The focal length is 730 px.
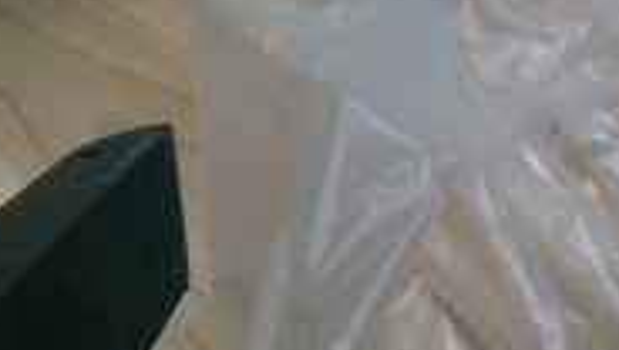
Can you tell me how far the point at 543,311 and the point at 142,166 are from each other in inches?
2.68

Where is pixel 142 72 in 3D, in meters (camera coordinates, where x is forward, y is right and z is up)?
(0.143, -0.030, 0.020)

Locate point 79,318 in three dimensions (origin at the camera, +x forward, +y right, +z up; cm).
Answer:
(7.6, -2.1, -1.3)

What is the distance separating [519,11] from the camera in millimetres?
132

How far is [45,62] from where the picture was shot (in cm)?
14.5

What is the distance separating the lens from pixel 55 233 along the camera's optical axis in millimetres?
73

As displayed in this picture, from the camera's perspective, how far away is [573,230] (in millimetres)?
120

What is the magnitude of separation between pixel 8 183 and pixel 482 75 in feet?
0.28

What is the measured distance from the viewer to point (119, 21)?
14.7 cm

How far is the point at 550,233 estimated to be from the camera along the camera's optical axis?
0.394 feet

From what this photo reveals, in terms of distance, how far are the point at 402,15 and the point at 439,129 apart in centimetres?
2.1

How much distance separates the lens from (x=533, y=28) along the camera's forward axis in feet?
0.43

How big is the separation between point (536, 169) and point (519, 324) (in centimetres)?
2.6

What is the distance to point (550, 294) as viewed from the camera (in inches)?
4.62

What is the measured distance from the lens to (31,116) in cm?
14.1

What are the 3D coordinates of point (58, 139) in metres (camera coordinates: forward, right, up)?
(0.140, -0.043, 0.007)

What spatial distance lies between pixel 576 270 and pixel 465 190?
0.02m
